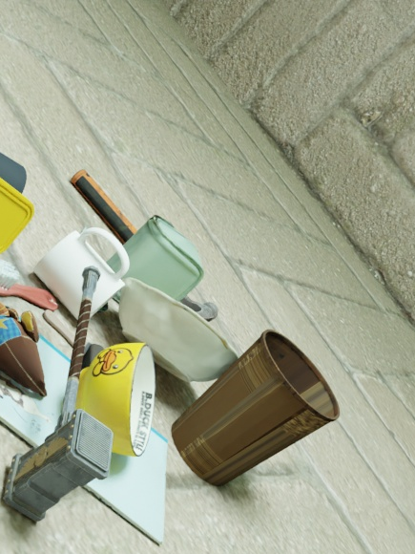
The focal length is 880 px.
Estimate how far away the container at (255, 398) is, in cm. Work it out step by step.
Endpoints: (198, 476), (312, 363)
Actual size ≈ 19.6 cm
Size in pixels = √((312 − 198)² + (476 − 363)²) = 161 px
Distance from the camera = focal length × actual size ÷ size in pixels = 880 × 19.6 ÷ 161 = 107.1 cm
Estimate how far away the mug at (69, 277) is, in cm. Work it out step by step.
Endpoints: (55, 297), (118, 240)
Actual size ≈ 10.4 cm
Size in pixels = √((118 − 55)² + (297 − 240)²) = 85 px
Distance from the camera = focal length × actual size ÷ size in pixels = 880 × 10.4 ÷ 85 = 107.7 cm
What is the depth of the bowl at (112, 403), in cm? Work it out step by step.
Endpoints: (123, 342), (123, 455)
Actual size ≈ 11.8 cm
Size in pixels = 455 − 342 = 113 px
Distance from the camera = focal length × actual size ÷ size in pixels = 880 × 11.8 ÷ 113 = 91.9 cm
